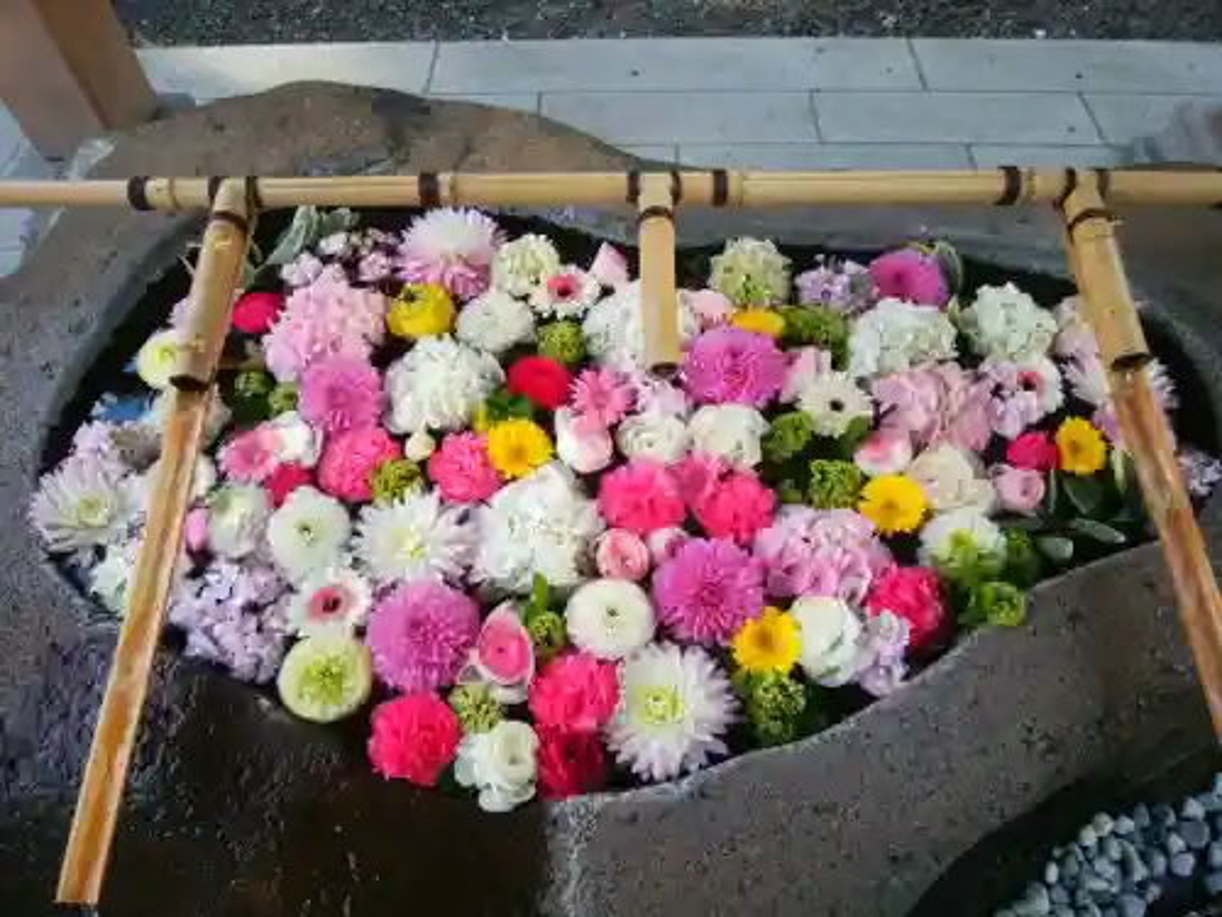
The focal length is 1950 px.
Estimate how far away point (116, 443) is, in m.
1.659
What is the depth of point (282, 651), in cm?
154.9
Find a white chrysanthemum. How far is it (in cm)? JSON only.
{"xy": [670, 712], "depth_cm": 148.2}
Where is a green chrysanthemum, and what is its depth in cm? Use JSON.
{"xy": [326, 678], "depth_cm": 151.0}
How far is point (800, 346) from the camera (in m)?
1.745
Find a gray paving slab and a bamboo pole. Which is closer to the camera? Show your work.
Gray paving slab: at (678, 64), depth ≈ 263.9 cm
Bamboo pole: at (155, 551), depth ≈ 144.5 cm
Comparison: 144.5 < 263.9
Answer: bamboo pole
